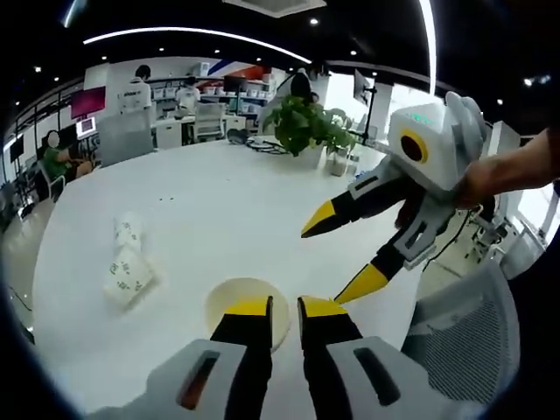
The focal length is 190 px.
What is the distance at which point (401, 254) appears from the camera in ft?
0.424

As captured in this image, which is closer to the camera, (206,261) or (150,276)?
(150,276)

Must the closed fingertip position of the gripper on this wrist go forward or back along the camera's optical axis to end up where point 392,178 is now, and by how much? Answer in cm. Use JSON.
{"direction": "forward", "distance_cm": 4.3}

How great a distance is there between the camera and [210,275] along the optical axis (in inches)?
11.02

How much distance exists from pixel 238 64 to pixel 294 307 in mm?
5696

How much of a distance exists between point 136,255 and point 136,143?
4.324 ft

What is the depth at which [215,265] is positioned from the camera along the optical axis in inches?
11.76

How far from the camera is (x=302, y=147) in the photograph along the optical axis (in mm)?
745

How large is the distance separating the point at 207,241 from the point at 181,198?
0.672ft

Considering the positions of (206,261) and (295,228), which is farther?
(295,228)

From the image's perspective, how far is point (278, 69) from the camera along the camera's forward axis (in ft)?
14.694

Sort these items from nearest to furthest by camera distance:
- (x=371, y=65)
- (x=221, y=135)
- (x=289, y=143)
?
(x=289, y=143)
(x=221, y=135)
(x=371, y=65)

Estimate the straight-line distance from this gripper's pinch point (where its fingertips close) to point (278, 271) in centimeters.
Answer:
19.4

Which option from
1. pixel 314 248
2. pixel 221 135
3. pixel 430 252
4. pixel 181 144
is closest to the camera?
pixel 430 252

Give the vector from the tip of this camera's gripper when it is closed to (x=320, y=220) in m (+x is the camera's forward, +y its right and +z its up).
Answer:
(0.080, 0.043, 0.039)

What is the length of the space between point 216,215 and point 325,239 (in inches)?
10.13

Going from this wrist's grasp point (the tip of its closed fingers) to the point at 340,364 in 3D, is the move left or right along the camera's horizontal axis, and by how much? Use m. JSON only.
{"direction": "right", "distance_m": 0.022}

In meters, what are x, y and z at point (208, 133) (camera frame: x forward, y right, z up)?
(2.561, -1.196, 1.211)

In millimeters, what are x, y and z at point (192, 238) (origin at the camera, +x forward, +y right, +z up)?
(343, -188, -57)

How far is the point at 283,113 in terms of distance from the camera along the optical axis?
2.200ft

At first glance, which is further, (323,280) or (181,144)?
(181,144)

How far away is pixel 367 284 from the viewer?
0.451ft

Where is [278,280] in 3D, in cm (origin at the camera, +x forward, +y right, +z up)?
(29.3, -1.0, -11.6)

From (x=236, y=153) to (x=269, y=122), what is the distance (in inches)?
9.21

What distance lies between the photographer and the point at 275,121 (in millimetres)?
727

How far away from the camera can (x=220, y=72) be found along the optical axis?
3688 mm

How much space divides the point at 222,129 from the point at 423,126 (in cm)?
309.1
